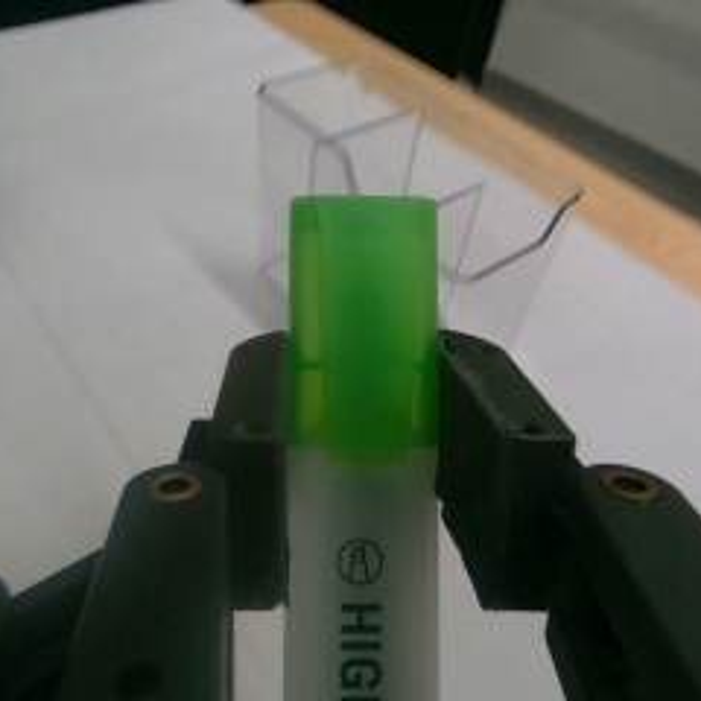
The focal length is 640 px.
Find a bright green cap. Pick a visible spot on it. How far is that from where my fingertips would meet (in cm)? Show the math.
Where the fingertips would meet: pixel (355, 387), depth ≈ 11.2 cm
Bright green cap: pixel (363, 351), depth ≈ 9.2 cm
Ahead = object depth − fingertip depth = 9.2 − 11.2 = -2.0 cm
Right of the fingertips ≈ 0.0 cm
Down from the fingertips ≈ -0.6 cm
Distance = √(ahead² + right² + down²) = √((-2.0)² + 0.0² + (-0.6)²) = 2.1 cm
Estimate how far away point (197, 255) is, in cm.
35.1
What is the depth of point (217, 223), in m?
0.371
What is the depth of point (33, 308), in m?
0.316
